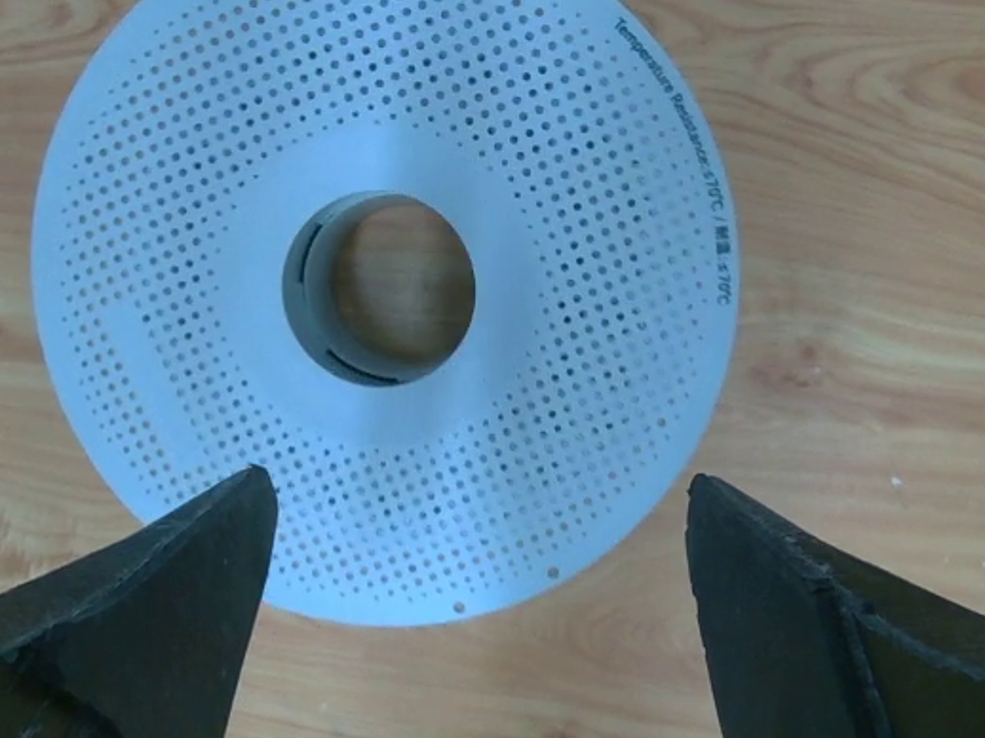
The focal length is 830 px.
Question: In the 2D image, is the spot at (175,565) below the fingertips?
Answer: Yes

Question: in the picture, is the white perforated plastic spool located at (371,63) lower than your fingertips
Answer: No

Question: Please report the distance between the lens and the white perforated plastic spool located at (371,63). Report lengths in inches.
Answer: 8.6 in

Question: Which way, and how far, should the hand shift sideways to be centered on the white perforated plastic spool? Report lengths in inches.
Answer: Left by 1.1 in

